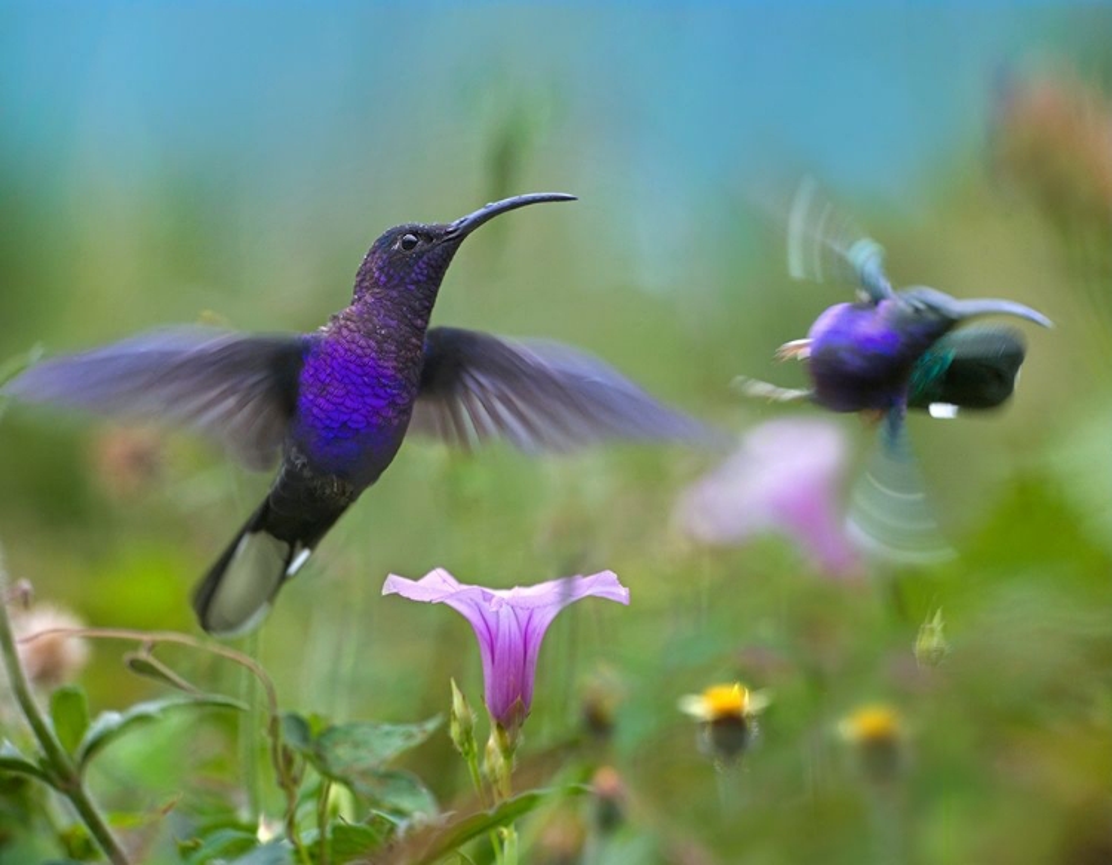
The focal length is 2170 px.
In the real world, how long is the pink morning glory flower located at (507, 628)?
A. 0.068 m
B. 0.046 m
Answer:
A
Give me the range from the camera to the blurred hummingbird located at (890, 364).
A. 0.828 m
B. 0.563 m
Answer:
B
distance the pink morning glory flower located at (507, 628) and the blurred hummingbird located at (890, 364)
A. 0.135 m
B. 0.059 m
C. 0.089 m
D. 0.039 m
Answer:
A
